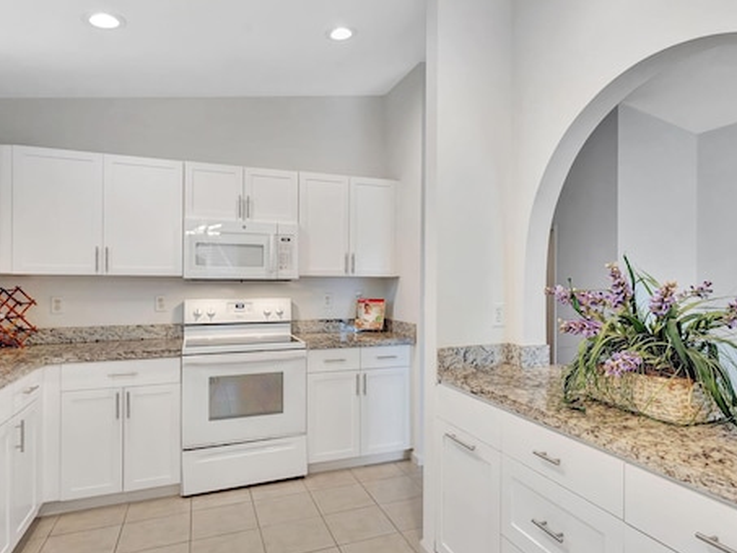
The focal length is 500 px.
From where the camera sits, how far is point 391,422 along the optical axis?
3533 millimetres

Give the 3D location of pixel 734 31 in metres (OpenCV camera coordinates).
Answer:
(1.07, -0.71, 1.38)

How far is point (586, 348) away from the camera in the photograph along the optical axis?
161cm

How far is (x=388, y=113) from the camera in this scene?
13.3ft

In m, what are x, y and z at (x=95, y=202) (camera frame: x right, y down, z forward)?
(-1.66, -0.45, 3.18)

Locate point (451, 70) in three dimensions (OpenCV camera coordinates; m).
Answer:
(0.39, -0.95, 2.28)

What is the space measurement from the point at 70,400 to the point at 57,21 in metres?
1.93

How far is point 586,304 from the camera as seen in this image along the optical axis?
168 cm

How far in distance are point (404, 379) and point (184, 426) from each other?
1446 millimetres

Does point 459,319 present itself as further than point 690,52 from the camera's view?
Yes

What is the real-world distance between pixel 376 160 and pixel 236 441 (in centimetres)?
237

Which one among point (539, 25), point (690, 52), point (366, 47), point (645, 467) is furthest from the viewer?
point (366, 47)

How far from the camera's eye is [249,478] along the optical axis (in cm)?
314

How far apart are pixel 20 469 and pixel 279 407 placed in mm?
1311

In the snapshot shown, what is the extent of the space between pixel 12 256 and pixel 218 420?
4.92 feet

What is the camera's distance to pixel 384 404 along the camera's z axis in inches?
138

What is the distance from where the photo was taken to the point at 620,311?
1.59m

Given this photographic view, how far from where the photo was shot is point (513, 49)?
7.79ft

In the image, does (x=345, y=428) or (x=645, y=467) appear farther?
(x=345, y=428)

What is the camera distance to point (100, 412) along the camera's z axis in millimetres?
2907

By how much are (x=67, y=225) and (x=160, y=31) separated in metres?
1.28

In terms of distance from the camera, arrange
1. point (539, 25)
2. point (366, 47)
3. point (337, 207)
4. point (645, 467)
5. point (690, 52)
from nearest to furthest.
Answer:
point (645, 467)
point (690, 52)
point (539, 25)
point (366, 47)
point (337, 207)

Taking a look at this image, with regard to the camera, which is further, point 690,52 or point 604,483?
point 690,52
